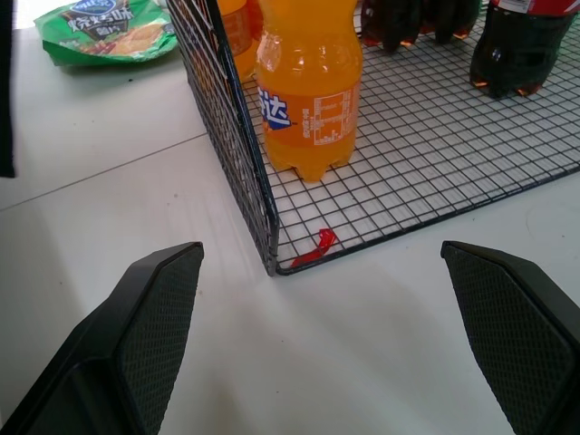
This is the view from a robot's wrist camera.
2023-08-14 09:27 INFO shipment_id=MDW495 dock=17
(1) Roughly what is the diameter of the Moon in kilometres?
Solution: The Moon is roughly 3,474 kilometres in diameter.
(2) Give the depth of point (x=116, y=206) relative to the camera. Tell me briefly.
Solution: Around 243 millimeters.
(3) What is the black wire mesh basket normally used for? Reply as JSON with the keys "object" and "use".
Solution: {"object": "black wire mesh basket", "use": "holding and organising items"}
(4) How far is point (x=420, y=68) from me, looking through this camera? Tell me briefly.
Solution: Approximately 344 millimeters.
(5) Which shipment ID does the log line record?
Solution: The shipment ID is MDW495.
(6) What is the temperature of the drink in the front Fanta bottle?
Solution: I can't tell the drink's temperature from a photo.
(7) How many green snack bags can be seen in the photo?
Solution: There is one green bag.
(8) distance camera the orange bottle at (x=307, y=90)
Tell me briefly.
Solution: About 193 millimeters from the camera.
(9) What distance is there between point (x=343, y=44) and the orange bottle at (x=307, y=90)? Tell me briefly.
Solution: Straight line: 29 millimeters.
